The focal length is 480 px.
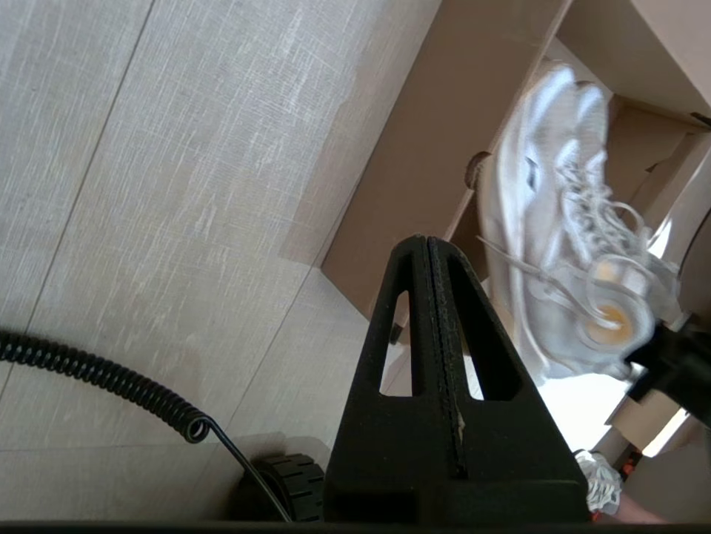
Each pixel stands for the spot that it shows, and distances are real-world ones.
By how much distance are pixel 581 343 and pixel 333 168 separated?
0.758 feet

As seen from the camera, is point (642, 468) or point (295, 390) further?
point (642, 468)

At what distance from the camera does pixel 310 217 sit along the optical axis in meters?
0.377

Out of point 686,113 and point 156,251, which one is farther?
point 686,113

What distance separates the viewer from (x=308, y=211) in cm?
37.3

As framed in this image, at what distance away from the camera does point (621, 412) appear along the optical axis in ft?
3.448

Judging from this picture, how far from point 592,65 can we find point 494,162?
229 mm

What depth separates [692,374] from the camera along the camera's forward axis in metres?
0.370

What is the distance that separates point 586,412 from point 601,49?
781 mm

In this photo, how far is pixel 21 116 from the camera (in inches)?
9.65

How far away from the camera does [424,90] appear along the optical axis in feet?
1.142

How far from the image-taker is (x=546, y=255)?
0.348 meters

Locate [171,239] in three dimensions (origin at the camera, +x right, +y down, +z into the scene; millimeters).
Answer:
(-122, -18, 323)

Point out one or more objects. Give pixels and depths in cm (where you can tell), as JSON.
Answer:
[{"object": "coiled cable", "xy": [57, 364]}, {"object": "shoes", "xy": [546, 193], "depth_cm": 34.8}]

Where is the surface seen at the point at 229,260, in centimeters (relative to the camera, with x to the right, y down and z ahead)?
(-9.3, -0.5, 35.7)

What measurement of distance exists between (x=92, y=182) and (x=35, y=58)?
0.218 ft

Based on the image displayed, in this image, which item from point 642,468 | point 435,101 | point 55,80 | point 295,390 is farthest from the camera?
point 642,468

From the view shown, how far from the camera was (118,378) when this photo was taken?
1.063ft
